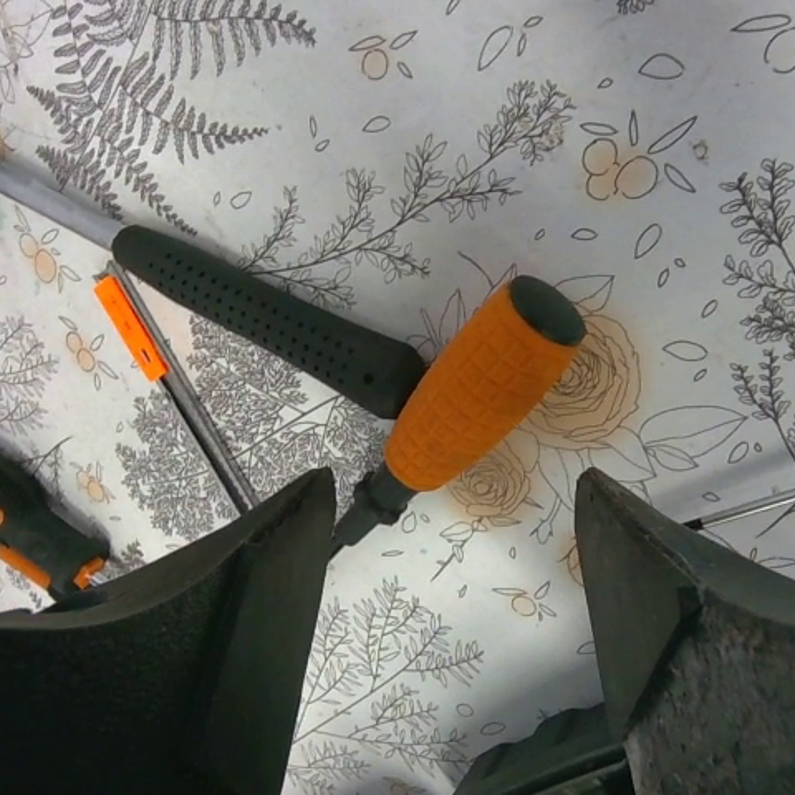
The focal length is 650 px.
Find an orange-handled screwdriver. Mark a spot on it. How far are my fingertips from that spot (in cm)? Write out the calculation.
Where the fingertips would meet: pixel (453, 486), depth ≈ 14.9 cm
Orange-handled screwdriver: pixel (519, 343), depth ≈ 14.4 cm
Forward = object depth - fingertip depth = 14.4 - 14.9 = -0.5 cm
Right of the fingertips ≈ 1.5 cm
Down from the fingertips ≈ -3.2 cm
Total distance = √(forward² + right² + down²) = √((-0.5)² + 1.5² + (-3.2)²) = 3.6 cm
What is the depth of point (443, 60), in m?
0.16
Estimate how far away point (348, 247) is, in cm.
18.3
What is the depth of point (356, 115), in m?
0.17
